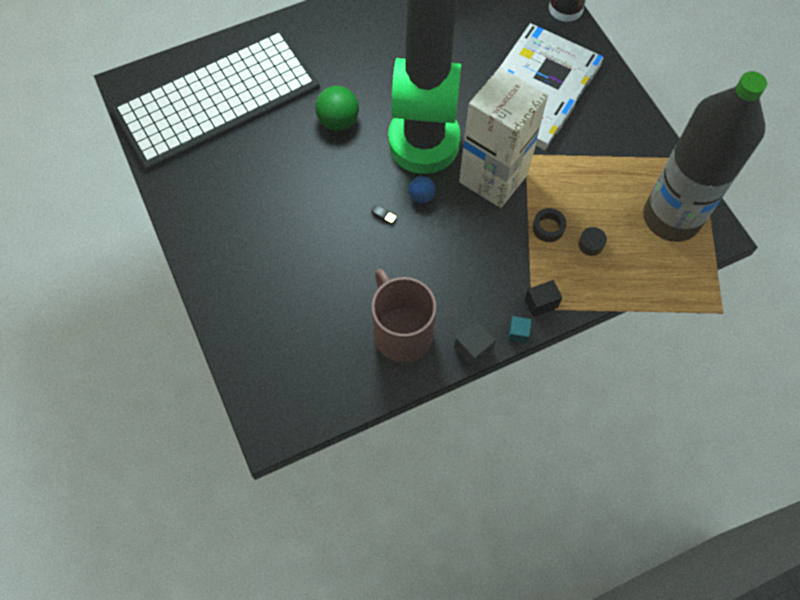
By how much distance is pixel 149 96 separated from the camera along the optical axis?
1308mm

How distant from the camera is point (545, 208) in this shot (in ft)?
4.018

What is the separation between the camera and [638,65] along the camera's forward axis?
2284 mm

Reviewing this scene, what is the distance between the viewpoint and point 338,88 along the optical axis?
125.7cm

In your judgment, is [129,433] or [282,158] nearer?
[282,158]

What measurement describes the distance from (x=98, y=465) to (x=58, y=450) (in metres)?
0.100

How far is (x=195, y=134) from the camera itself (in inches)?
50.39

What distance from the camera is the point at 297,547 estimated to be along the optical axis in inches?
69.97

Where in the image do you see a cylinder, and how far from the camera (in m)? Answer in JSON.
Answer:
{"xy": [592, 241], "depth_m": 1.202}

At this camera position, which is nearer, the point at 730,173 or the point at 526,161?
the point at 730,173

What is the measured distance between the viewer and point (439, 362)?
45.29 inches

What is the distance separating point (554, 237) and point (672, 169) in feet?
0.621

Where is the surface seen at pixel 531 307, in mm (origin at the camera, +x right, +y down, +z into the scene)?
(183, 10, 1167)

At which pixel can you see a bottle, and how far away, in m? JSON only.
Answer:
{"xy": [707, 159], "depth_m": 1.037}

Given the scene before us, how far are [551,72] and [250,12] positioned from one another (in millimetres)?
1311

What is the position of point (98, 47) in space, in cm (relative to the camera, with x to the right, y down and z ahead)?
(-83.2, -69.7, 231.1)

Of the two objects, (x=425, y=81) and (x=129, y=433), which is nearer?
(x=425, y=81)

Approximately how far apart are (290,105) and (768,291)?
1.297m

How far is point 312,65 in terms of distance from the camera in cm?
135.3
